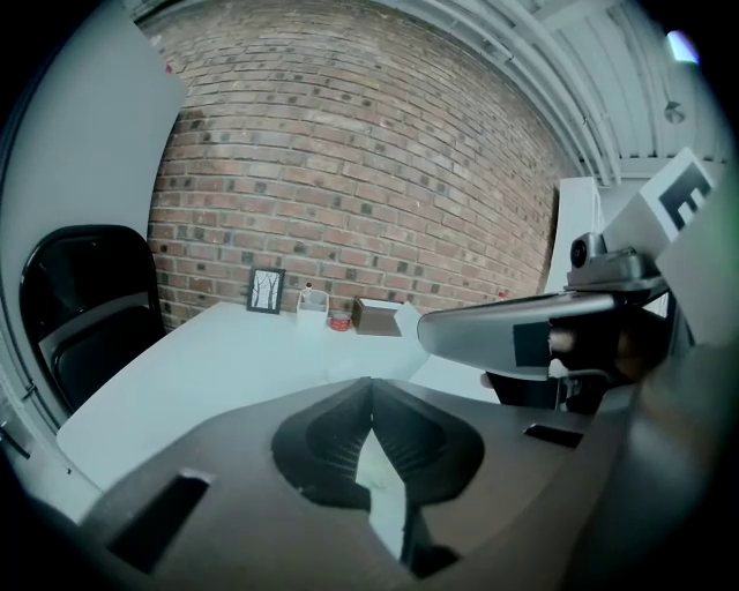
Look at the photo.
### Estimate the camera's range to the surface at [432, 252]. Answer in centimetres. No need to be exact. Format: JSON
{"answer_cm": 68}

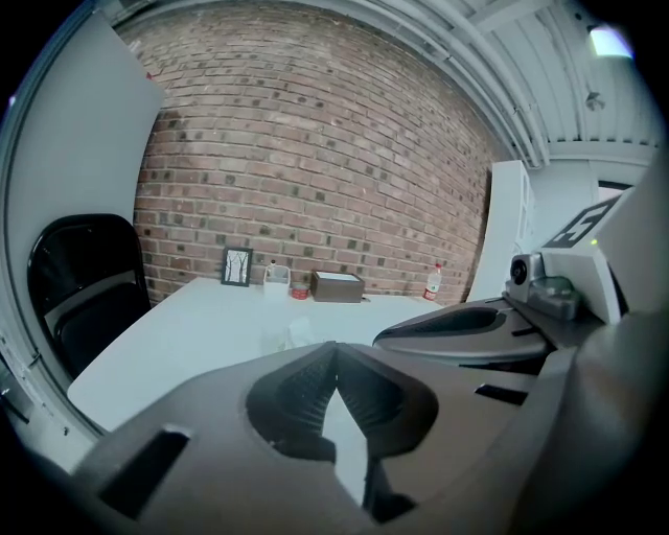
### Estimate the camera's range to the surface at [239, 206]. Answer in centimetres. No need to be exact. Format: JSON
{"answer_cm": 53}

